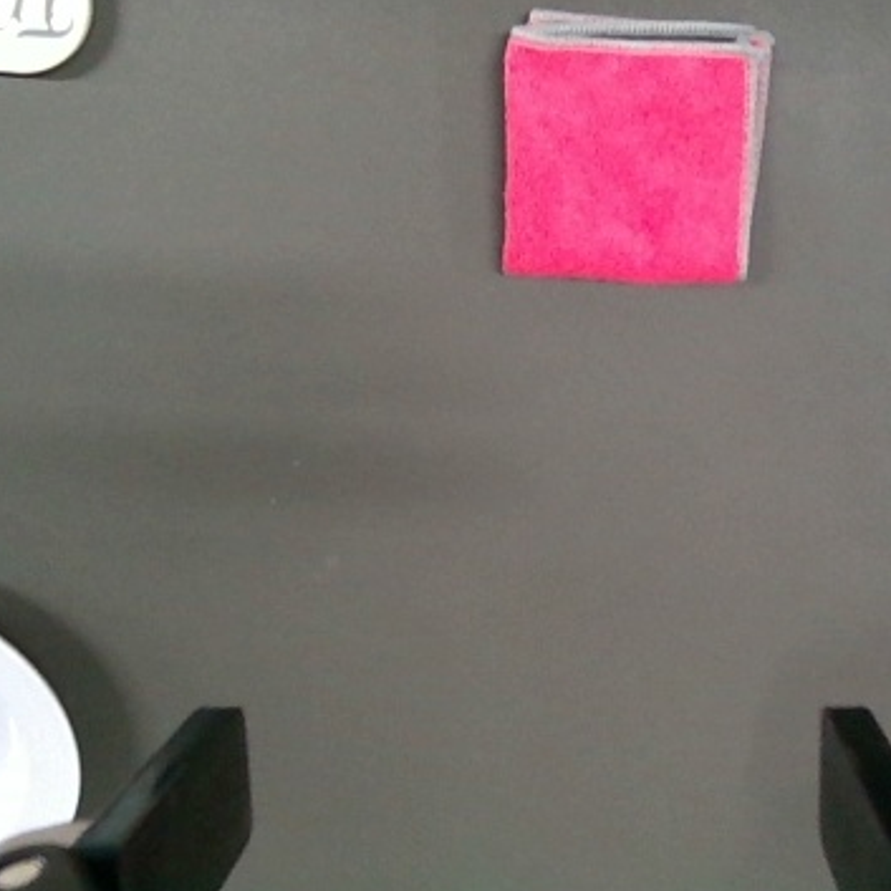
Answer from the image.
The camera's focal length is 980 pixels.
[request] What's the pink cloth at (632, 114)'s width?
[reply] Close to 12.1 centimetres.
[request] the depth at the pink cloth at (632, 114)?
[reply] The pink cloth at (632, 114) sits about 45.9 centimetres away.
